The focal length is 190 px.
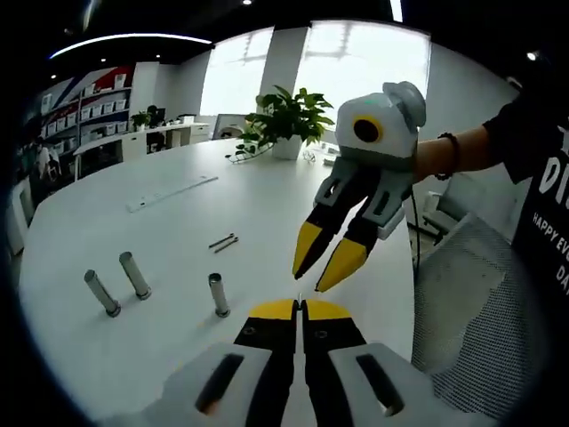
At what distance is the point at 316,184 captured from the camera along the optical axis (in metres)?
0.628

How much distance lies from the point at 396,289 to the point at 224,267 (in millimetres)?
275

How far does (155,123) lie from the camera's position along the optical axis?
2385mm

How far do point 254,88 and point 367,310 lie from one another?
350.4 cm

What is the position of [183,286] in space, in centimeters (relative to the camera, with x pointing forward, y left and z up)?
(20.6, 14.9, -9.2)

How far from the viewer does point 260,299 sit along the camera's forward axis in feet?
0.718

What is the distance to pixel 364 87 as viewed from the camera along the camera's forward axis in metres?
1.898

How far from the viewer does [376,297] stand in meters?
0.245

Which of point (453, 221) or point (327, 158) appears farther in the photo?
point (453, 221)

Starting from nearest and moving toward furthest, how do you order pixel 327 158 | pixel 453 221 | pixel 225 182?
pixel 225 182 < pixel 327 158 < pixel 453 221

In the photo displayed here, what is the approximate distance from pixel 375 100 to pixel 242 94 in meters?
3.608

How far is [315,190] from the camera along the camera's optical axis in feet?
1.879

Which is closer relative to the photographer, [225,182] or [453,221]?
[225,182]

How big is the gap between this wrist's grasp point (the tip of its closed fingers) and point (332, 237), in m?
0.072

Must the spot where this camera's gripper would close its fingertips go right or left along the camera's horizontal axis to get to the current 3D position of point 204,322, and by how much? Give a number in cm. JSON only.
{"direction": "left", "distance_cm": 10.8}

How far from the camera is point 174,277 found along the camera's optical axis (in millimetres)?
213

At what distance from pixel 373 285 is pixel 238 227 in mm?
260

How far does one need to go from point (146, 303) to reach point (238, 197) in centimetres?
33.1

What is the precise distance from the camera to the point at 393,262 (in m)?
0.323

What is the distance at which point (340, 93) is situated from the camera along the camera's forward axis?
6.827 feet

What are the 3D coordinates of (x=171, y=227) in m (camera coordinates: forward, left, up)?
(0.302, 0.237, -0.020)

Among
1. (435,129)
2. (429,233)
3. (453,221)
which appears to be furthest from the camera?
(429,233)

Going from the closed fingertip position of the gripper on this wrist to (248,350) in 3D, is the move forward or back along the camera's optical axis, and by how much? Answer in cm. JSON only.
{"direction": "back", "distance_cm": 6.1}

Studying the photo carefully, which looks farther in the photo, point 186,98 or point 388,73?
point 186,98

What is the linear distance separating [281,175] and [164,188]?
39.4cm

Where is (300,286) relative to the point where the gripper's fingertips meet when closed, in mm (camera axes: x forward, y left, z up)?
(133, -3, -38)

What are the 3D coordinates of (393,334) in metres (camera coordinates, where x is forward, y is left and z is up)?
(0.187, -0.129, -0.155)
